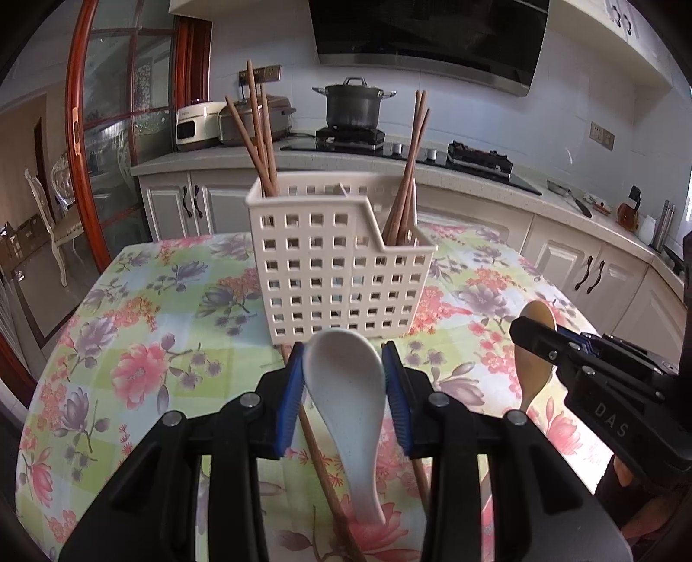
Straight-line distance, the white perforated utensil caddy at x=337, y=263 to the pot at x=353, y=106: 78.7 centimetres.
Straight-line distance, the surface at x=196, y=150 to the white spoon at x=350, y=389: 125.6 centimetres.
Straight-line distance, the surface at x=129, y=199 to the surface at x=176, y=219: 45.7 centimetres.
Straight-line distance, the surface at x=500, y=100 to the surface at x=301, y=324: 126.4 centimetres.
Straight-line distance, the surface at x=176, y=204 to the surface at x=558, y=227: 133.9 centimetres.
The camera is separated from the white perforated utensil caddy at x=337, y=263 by 20.8 centimetres.
